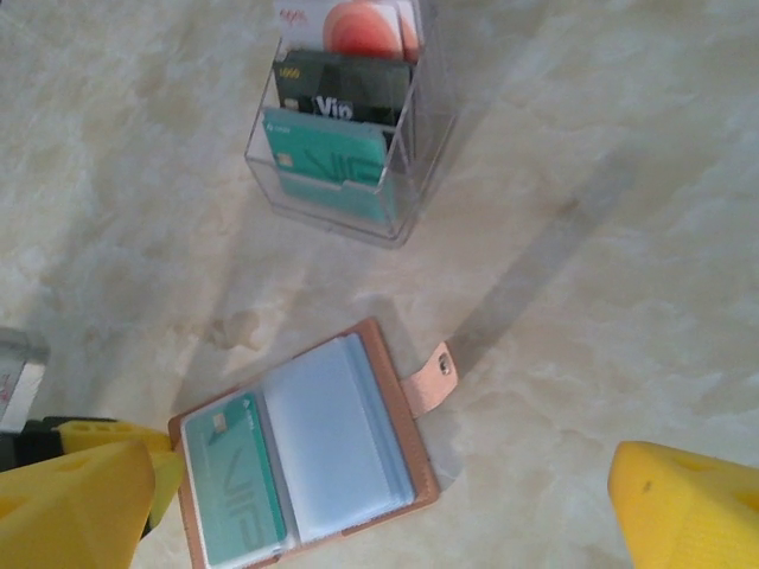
<question>Would a 440 millimetres advance along the gripper axis move the fingertips beyond the level of the green card at pixel (326, 166)? Yes or no?</question>
<answer>Yes</answer>
<question>Are the fingers to the right of the green card at pixel (326, 166)? Yes or no?</question>
<answer>Yes</answer>
<question>the spot where the holder at pixel (320, 456) is: what camera-relative move (left/right, up/down, forward/back) gets the green card at pixel (326, 166) there? Roughly is fine.</question>
<answer>1 millimetre to the left, 165 millimetres down, 20 millimetres back</answer>
